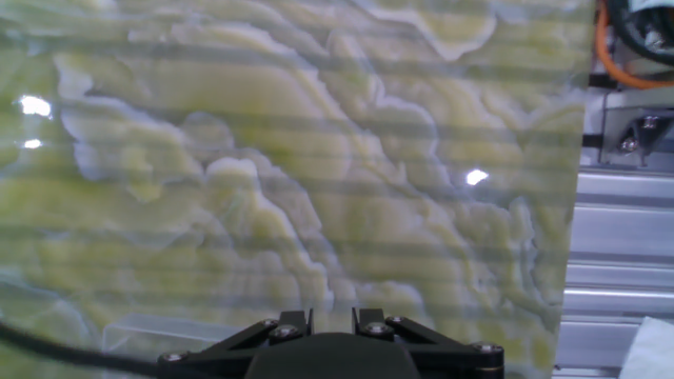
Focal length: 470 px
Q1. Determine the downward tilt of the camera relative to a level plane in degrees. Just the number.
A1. 83

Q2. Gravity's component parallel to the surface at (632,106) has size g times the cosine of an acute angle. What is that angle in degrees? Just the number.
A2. 0

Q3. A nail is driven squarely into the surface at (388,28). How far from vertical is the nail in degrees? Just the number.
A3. 0

